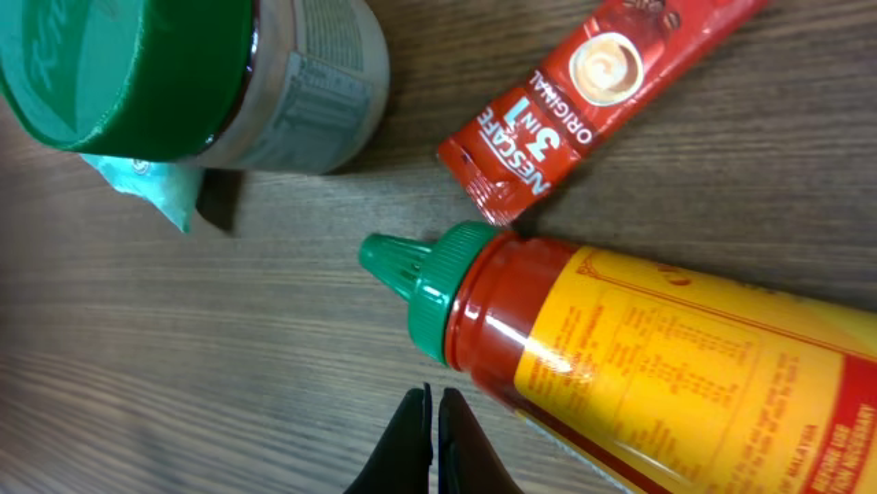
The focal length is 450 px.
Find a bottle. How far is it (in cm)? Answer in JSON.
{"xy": [692, 375], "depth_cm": 8.2}
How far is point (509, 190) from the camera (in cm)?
12.8
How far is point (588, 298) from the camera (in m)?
0.097
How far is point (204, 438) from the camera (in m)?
0.220
